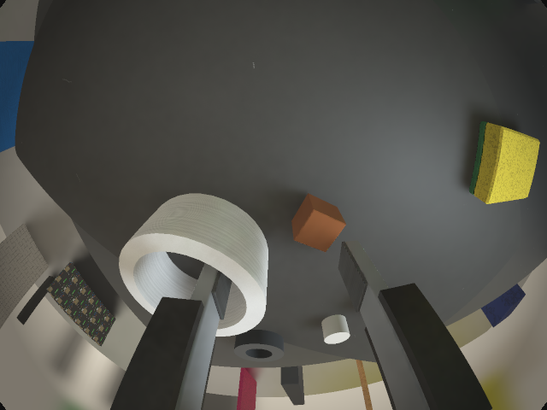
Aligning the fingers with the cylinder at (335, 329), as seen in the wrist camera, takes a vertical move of 10.1 cm down.
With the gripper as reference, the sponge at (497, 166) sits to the right.
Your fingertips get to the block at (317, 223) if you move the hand 1.6 cm right, 2.9 cm up and 0.7 cm back.
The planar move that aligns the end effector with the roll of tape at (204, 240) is 4.1 cm left and 3.1 cm up.
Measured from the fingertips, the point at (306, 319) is 11.0 cm away.
